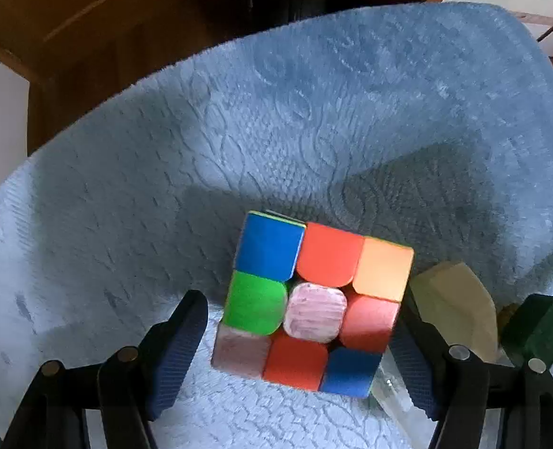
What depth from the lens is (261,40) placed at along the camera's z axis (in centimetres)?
14.7

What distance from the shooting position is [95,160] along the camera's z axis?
5.85 inches

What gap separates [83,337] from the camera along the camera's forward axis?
145mm

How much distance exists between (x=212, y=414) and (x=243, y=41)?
0.717 feet

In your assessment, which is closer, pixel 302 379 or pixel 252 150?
pixel 302 379

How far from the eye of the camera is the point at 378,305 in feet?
0.281

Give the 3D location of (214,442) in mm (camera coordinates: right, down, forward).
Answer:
(-40, 133, 140)

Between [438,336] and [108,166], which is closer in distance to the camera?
[438,336]

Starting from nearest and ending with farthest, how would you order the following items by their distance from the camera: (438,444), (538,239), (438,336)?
(438,444)
(438,336)
(538,239)

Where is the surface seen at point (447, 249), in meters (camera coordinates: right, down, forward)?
(0.092, 0.014, 0.139)

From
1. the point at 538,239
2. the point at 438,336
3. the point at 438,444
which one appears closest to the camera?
the point at 438,444

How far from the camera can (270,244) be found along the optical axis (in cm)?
8.9

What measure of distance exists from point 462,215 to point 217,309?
0.141m

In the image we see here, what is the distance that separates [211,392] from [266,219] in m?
0.114

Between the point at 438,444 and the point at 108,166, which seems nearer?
the point at 438,444

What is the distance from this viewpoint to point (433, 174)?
141mm

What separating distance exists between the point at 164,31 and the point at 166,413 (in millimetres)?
1130

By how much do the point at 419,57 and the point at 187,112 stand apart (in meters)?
0.143

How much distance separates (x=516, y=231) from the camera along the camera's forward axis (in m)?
0.137

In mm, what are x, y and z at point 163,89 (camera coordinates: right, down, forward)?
(-67, -78, 148)

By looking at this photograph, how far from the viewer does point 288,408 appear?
0.457 feet

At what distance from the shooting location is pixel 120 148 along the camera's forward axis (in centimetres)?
14.8

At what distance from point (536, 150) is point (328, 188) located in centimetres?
15.6
